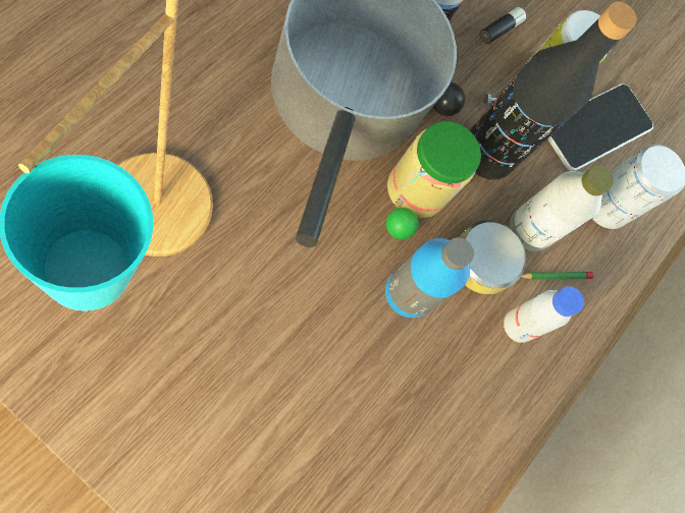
### Is the cup located at <76, 229> or is the bottle located at <429, 276> the farther one from the camera?
The bottle is the more distant one.

### The spot at pixel <610, 67> is how far from the camera (inches)?
I'd estimate 43.6 inches.

### the depth at the spot at pixel <415, 187> (inches)?
Somewhere near 35.1 inches.

### Q: distance between the can located at <493, 257> and the bottle located at <429, 276> (inches)?
They're about 5.9 inches apart.

### Estimate the true distance between the spot at pixel <507, 319> and the cup located at <76, 229>. I need it in inches.
I'd say 21.5 inches.

### Along the viewing direction, how far away is the can located at <493, 257> (inches)?
36.6 inches.

### Give me the direct distance from the spot at pixel <508, 237> to the spot at pixel <558, 198>. I need it in inches.
About 3.4 inches apart.

### For this image, is the spot at pixel <558, 198> less than 81 inches away from the camera? (yes/no)
yes

